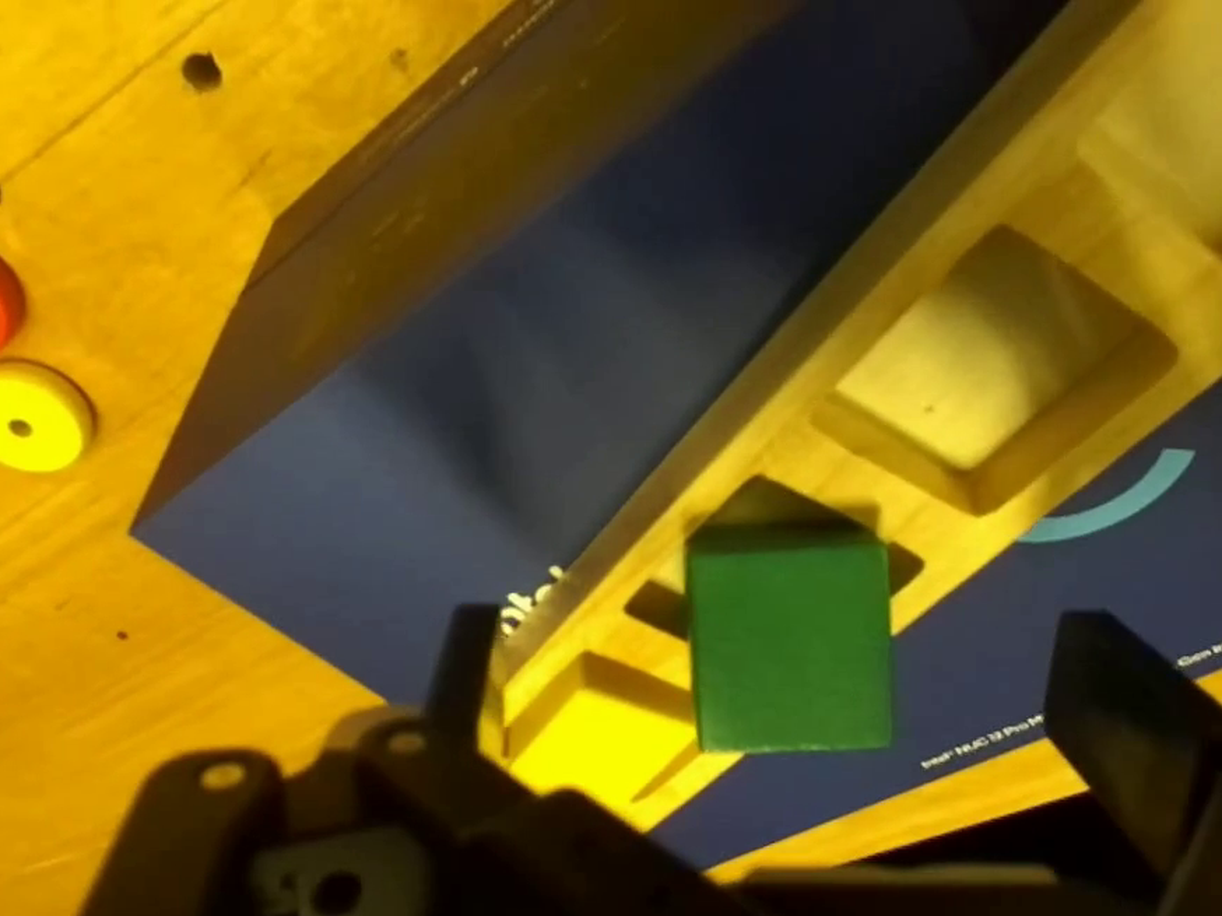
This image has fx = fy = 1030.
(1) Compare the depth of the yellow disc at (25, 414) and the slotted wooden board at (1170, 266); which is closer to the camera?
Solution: The slotted wooden board is the nearer one.
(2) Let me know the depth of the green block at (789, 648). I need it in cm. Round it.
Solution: I'd say 16 cm.
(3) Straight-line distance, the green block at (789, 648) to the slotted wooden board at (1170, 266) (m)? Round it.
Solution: Around 0.08 m, point to point.
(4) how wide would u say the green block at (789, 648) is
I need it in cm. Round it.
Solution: About 3 cm across.
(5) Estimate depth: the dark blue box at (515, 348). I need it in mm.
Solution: Its depth is about 161 mm.
